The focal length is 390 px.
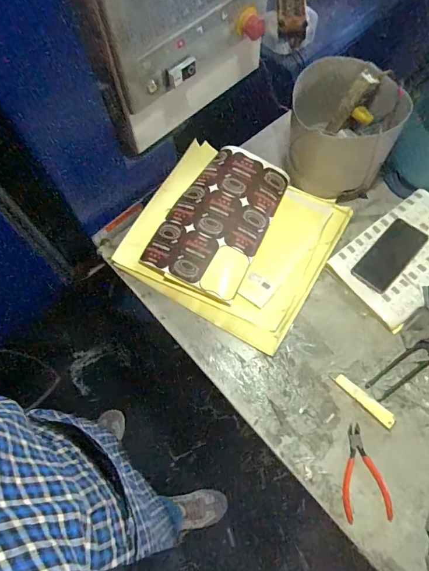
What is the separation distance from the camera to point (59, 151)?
0.68m

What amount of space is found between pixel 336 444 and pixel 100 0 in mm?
732

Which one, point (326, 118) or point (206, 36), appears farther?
point (326, 118)

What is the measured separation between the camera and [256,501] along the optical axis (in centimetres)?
121.9

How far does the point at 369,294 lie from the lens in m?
0.80

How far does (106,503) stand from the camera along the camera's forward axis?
0.41 m

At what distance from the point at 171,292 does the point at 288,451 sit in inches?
14.69

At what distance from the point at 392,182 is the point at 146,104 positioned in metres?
0.59

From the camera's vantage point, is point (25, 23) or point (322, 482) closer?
point (25, 23)

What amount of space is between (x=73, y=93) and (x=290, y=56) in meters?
0.72

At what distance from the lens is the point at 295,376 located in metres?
0.74

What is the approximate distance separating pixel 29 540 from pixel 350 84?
880mm

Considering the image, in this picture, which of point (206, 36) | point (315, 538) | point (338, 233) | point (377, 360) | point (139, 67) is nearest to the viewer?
point (139, 67)

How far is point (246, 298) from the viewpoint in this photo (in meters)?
0.79

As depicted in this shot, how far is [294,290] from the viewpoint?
79.6 cm

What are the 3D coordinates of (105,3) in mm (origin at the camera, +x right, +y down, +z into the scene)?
(-123, -317, 438)

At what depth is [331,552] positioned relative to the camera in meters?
1.11

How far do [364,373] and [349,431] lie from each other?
11.2 cm

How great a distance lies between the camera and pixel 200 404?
1.30 meters

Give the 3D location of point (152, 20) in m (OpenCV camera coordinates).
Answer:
(-0.088, -0.376, 0.553)

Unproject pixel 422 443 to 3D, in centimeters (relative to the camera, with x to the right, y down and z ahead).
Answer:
(36.4, 27.5, 68.9)

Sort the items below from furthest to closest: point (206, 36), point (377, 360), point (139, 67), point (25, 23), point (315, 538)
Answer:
point (315, 538) → point (377, 360) → point (206, 36) → point (139, 67) → point (25, 23)
